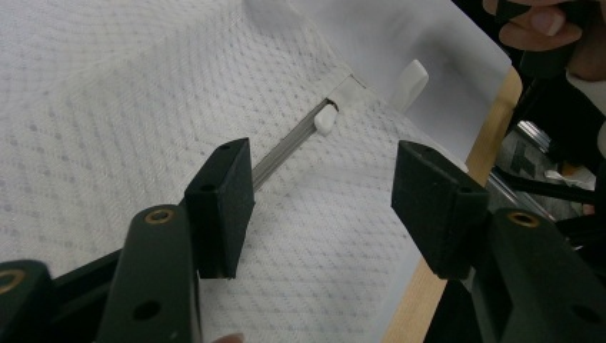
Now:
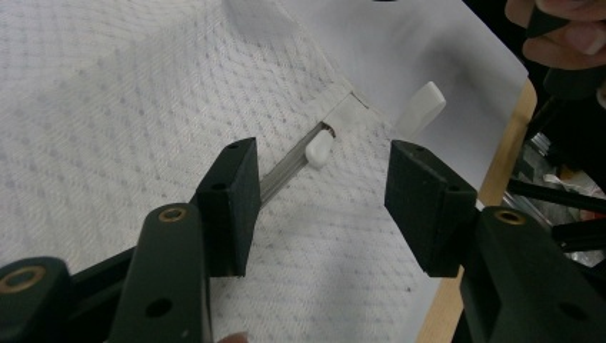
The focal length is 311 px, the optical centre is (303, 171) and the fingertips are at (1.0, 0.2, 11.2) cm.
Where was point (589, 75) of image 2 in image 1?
[555, 55]
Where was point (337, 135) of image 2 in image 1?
[340, 109]
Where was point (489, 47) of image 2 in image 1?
[475, 40]
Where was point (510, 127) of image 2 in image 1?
[496, 110]
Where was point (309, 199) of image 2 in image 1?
[318, 157]
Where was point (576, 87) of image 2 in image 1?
[546, 66]
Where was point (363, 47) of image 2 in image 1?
[361, 39]
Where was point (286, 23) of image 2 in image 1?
[295, 17]
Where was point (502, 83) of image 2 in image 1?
[487, 71]
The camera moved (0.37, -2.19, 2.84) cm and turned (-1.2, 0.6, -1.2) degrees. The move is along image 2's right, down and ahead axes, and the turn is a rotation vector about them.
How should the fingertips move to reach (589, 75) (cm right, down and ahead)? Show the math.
Same point in image 1: (555, 55)
Lens distortion: small
With the camera's turn undone = (555, 55) rotated by (1.2, -0.6, 1.2) degrees = (554, 54)
Parallax in x = 554 - 589 = -35 px
Pixels from centre = 554 - 303 = 251 px
Depth = (focal length × move right - pixels from centre × move ahead) / parallax = (311 × 0.37 - 251 × 2.84) / (-35) = (115.07 - 712.84) / (-35) = -597.77 / (-35) = 17.1 cm
Right of the camera ≈ 15.9 cm
Down from the camera ≈ -5.4 cm
From the fingertips = (right, down, depth) - fingertips = (15.9, -5.4, 17.1) - (1.0, 0.2, 11.2) = (14.9, -5.6, 5.9) cm
Between the fingers? no
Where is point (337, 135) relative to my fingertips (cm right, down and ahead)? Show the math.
Same point in image 1: (340, 109)
Lens distortion: small
With the camera's turn undone = (340, 109) rotated by (1.2, -0.6, 1.2) degrees = (338, 103)
Parallax in y = 103 - 135 = -32 px
Pixels from centre = 103 - 171 = -68 px
Depth = (focal length × move down - pixels from centre × move ahead) / parallax = (311 × (-2.19) - (-68) × 2.84) / (-32) = (-681.09 - (-193.12)) / (-32) = -487.97 / (-32) = 15.2 cm
Right of the camera = (x - centre x) × depth / focal length = (337 - 303) × 15.2 / 311 = 1.7 cm
Down from the camera = (y - centre y) × depth / focal length = (135 - 171) × 15.2 / 311 = -1.8 cm
From the fingertips = (right, down, depth) - fingertips = (1.7, -1.8, 15.2) - (1.0, 0.2, 11.2) = (0.7, -2.0, 4.0) cm
Between the fingers? no
